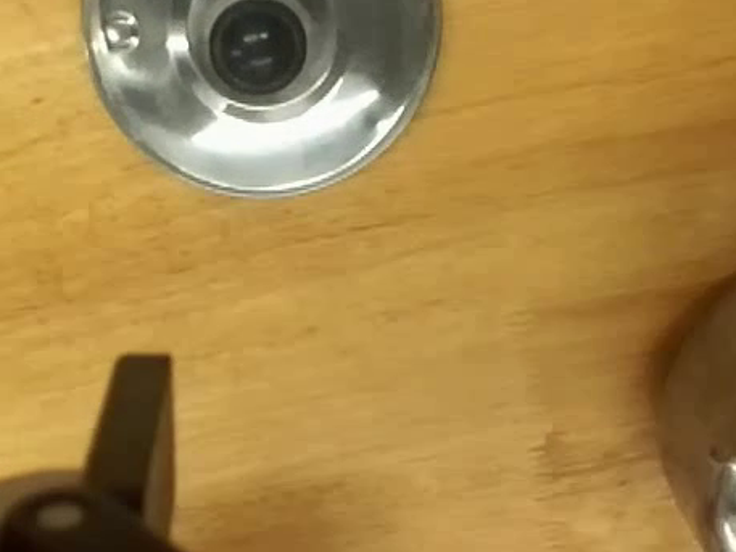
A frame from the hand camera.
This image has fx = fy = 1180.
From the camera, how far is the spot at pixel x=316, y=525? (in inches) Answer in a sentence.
Seen from the camera, the spot at pixel x=316, y=525 lies at a depth of 15.2 inches.
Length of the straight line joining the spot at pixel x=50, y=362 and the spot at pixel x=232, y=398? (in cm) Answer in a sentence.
Between the spot at pixel x=50, y=362 and the spot at pixel x=232, y=398, the distance is 5.7 centimetres.
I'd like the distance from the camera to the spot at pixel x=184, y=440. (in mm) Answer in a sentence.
The distance between the lens and the spot at pixel x=184, y=440 is 371 millimetres.
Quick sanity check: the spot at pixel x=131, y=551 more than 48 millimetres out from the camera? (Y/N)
Y
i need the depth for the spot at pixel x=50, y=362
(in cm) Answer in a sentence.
The spot at pixel x=50, y=362 sits 35.7 centimetres from the camera.
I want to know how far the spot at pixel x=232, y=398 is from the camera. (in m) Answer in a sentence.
The depth of the spot at pixel x=232, y=398 is 0.367 metres.
